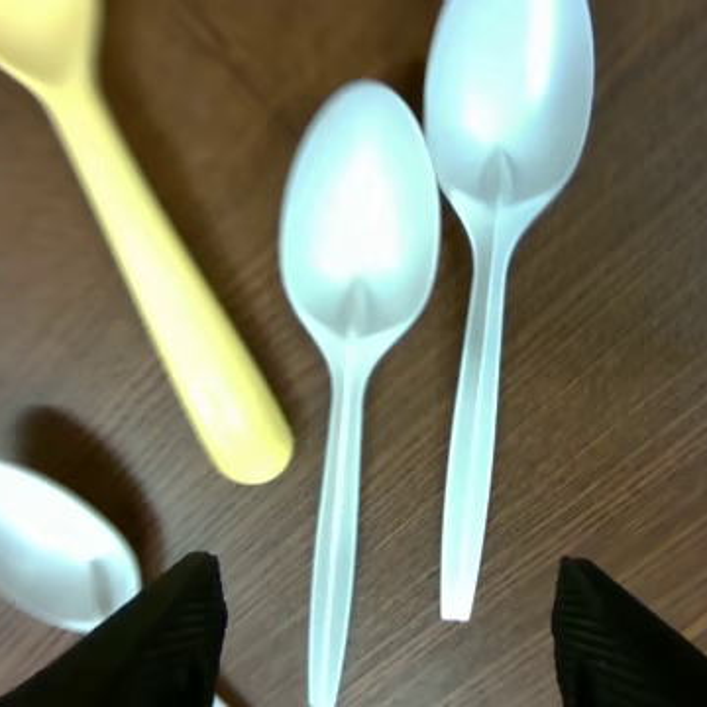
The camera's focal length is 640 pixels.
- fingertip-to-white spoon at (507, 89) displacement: right 0.027 m, up 0.065 m and forward 0.083 m
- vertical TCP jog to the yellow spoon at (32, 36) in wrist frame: up 0.077 m
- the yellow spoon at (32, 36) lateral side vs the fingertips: left
